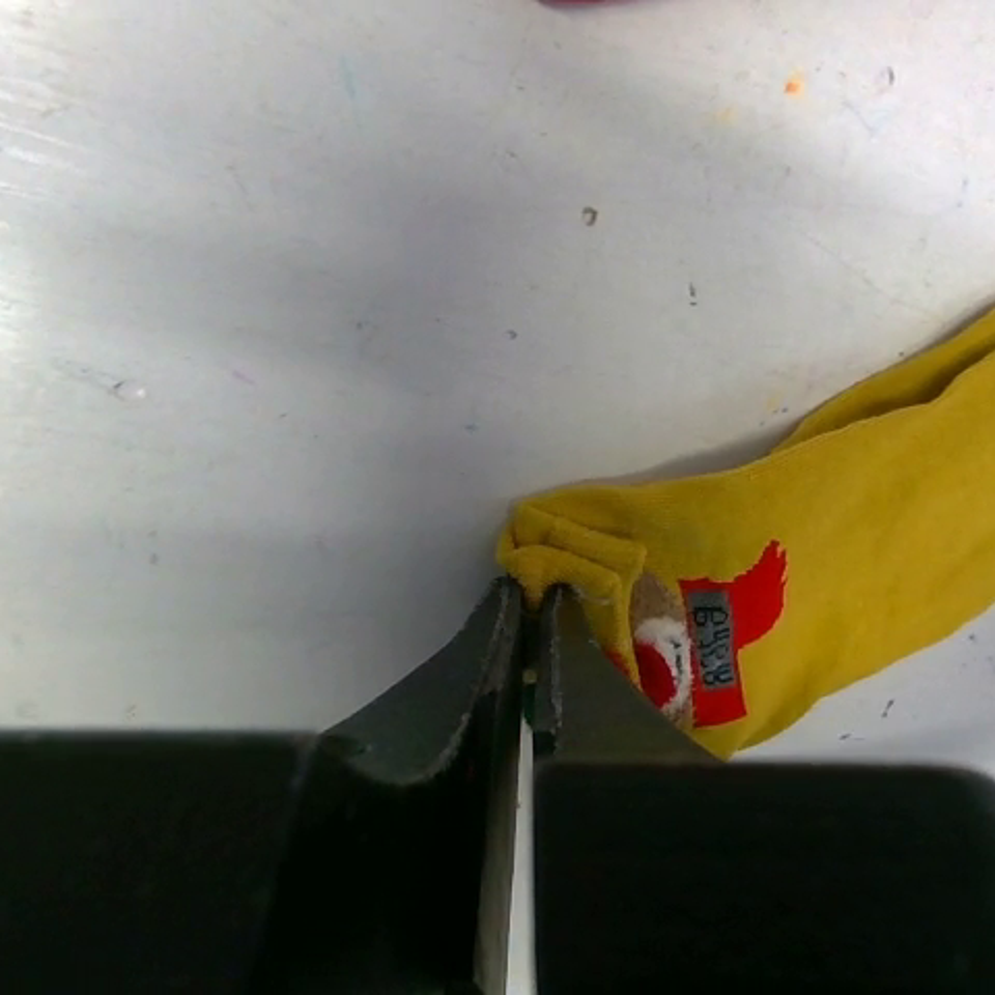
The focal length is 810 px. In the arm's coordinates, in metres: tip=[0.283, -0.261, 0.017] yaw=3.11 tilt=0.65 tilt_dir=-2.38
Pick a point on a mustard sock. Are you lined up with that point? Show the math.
Mustard sock: pixel (925, 508)
Where the gripper would land if it went straight down: (517, 578)
Offset right in the picture ≈ 0.095 m
Offset up in the picture ≈ 0.001 m
Picture right, in the arm's axes = (cos(yaw), sin(yaw)) = (cos(3.11), sin(3.11)) = (-1.000, 0.032)
Picture up, in the arm's axes = (-sin(yaw), cos(yaw)) = (-0.032, -1.000)
Move = offset right × picture right + offset up × picture up = 0.095 × (-1.000, 0.032) + 0.001 × (-0.032, -1.000) = (-0.095, 0.002) m
New position = tip + move = (0.283, -0.261) + (-0.095, 0.002) = (0.188, -0.259) m
Length of the move = √((-0.095)² + 0.002²) = 0.095 m
Lined up (within 0.02 m)? 0.095 ≥ 0.02, so no
